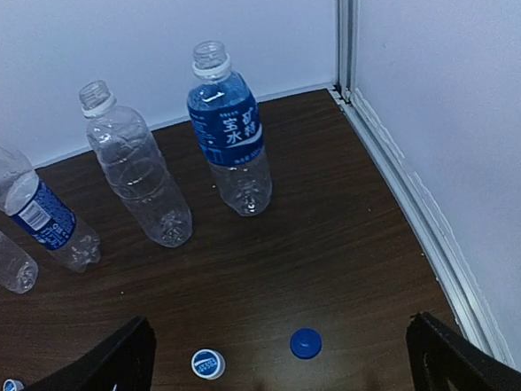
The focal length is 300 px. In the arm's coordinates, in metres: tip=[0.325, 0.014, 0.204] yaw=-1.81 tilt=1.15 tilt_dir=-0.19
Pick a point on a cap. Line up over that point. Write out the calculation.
Cap: pixel (305, 340)
Spot straight below the gripper: (307, 375)
Gap right in the image: about 0.000 m
Gap up in the image: about 0.035 m
Image right, in the arm's axes = (cos(yaw), sin(yaw)) = (cos(-1.81), sin(-1.81)) = (-0.237, -0.972)
Image up, in the arm's axes = (-sin(yaw), cos(yaw)) = (0.972, -0.237)
Move = gap right * image right + gap up * image up = 0.000 * (-0.237, -0.972) + 0.035 * (0.972, -0.237) = (0.034, -0.008) m
Goal = tip + move = (0.325, 0.014) + (0.034, -0.008) = (0.359, 0.006) m
Length of the move = sqrt(0.034^2 + (-0.008)^2) = 0.035 m
Lined up before moving (within 0.02 m)? 0.035 >= 0.02, so no
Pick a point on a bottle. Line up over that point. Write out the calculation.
Bottle: pixel (222, 105)
Spot straight below the gripper: (307, 375)
Gap right in the image: about -0.050 m
Gap up in the image: about 0.187 m
Image right, in the arm's axes = (cos(yaw), sin(yaw)) = (cos(-1.81), sin(-1.81)) = (-0.237, -0.972)
Image up, in the arm's axes = (-sin(yaw), cos(yaw)) = (0.972, -0.237)
Move = gap right * image right + gap up * image up = -0.050 * (-0.237, -0.972) + 0.187 * (0.972, -0.237) = (0.194, 0.004) m
Goal = tip + move = (0.325, 0.014) + (0.194, 0.004) = (0.519, 0.018) m
Length of the move = sqrt(0.194^2 + 0.004^2) = 0.194 m
Lined up before moving (within 0.02 m)? 0.194 >= 0.02, so no
